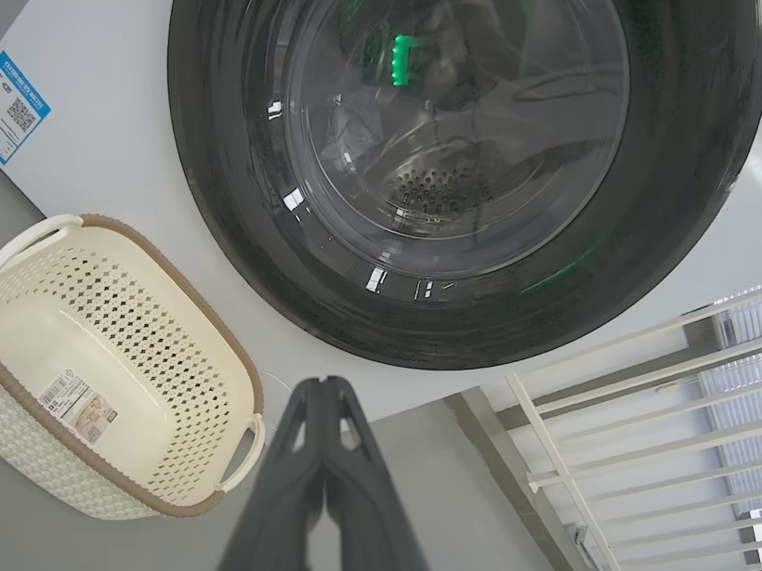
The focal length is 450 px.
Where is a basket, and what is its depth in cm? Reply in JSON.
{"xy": [99, 381], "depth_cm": 50.3}
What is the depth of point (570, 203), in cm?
40.0
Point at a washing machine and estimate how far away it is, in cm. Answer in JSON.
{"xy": [454, 176], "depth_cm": 42.2}
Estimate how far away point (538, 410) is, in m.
1.50
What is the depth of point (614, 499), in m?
1.53
